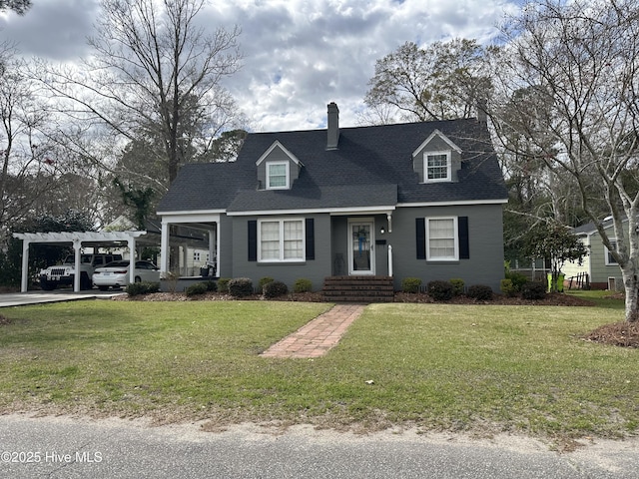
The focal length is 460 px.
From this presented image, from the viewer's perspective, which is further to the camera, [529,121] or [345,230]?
[345,230]

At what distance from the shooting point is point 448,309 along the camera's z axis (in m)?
12.7

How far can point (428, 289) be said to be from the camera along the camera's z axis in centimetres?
1541

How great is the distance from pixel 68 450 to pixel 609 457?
13.7ft

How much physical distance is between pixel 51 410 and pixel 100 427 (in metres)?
0.81

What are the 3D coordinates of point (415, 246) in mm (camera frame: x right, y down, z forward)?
(3587, 279, 17016)

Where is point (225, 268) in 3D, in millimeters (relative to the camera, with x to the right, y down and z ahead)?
(-3871, 1208, 18750)

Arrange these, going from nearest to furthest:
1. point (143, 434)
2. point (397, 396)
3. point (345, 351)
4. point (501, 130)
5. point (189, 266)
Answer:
point (143, 434)
point (397, 396)
point (345, 351)
point (501, 130)
point (189, 266)

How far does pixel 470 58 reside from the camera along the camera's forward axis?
28031mm

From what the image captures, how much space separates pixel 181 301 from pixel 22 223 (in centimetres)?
1329

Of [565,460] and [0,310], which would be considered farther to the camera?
[0,310]

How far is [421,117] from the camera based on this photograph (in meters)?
31.6

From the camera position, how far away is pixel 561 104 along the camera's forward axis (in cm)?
880

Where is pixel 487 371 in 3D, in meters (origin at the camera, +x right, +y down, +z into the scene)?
(2.08, 1.64, 5.65)

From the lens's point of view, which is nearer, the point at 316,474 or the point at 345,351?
the point at 316,474

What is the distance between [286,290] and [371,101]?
20106 mm

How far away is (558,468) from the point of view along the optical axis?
3270 millimetres

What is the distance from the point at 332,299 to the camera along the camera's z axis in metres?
15.7

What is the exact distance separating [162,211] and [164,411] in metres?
16.0

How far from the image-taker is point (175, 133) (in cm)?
2716

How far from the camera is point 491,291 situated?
49.8 feet

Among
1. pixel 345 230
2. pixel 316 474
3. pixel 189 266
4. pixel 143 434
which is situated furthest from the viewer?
pixel 189 266

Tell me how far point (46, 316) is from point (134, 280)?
896 cm
